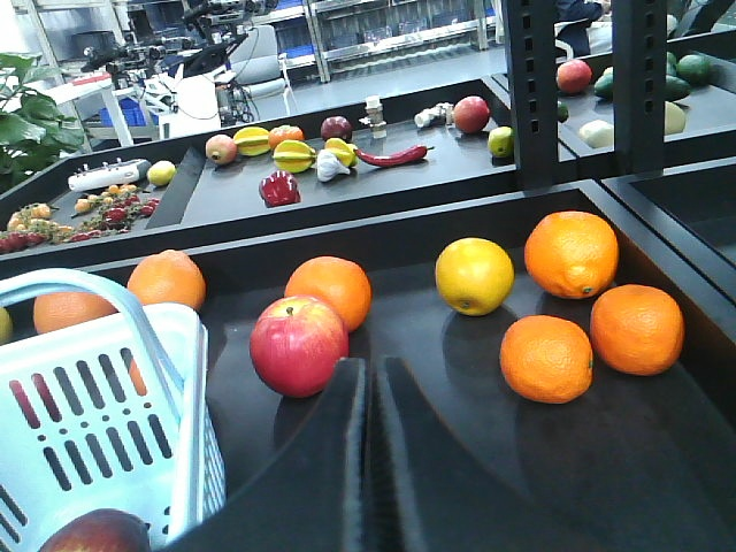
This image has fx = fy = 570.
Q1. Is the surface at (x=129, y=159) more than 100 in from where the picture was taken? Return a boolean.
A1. False

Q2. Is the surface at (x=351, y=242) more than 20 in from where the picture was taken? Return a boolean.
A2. True

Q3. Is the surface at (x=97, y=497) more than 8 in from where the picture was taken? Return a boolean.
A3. True

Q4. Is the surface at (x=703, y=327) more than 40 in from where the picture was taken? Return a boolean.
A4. False

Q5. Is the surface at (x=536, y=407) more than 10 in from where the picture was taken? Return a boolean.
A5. True

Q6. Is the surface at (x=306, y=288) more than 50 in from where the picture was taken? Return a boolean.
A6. False

